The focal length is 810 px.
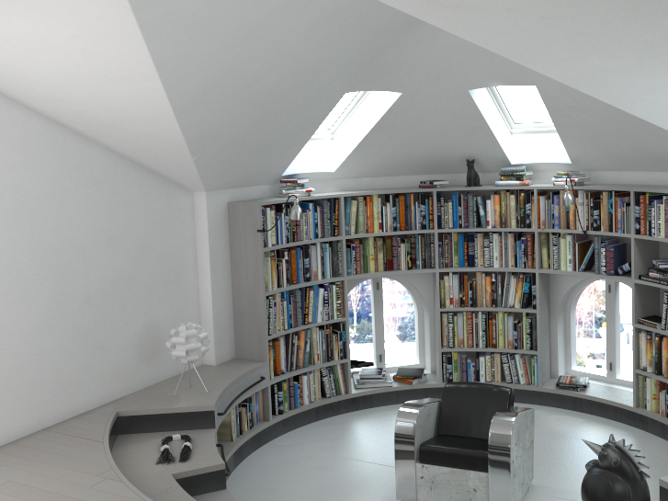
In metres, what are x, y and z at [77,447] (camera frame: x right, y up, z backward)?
(-1.62, -1.24, -5.27)

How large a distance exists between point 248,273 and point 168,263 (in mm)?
722

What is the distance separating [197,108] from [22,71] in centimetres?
105

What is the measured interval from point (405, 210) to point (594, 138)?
6.13 ft

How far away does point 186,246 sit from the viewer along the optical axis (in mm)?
6790

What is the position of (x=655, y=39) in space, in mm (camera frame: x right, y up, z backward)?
(1300, 853, -3220)

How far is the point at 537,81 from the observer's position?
6.31 m

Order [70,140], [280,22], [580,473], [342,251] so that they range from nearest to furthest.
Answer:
[280,22] < [70,140] < [580,473] < [342,251]

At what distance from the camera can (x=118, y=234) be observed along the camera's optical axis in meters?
6.14

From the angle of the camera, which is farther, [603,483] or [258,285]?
[258,285]

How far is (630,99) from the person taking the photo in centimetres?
379

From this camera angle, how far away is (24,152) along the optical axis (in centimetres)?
538

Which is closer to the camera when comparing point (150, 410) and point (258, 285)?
point (150, 410)

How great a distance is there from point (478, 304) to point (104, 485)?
417 cm

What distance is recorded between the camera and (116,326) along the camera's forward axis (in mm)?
6160

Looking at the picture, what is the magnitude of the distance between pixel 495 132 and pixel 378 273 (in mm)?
1698

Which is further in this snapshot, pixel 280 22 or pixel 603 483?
pixel 280 22

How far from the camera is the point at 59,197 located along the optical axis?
564 cm

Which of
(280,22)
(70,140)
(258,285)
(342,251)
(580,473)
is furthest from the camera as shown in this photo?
(342,251)

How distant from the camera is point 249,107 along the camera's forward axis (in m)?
5.59

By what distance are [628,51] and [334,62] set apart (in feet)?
8.76

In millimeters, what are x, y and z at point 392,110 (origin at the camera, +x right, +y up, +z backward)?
(502, 1192, -6888)

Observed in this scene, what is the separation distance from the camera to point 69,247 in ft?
18.8
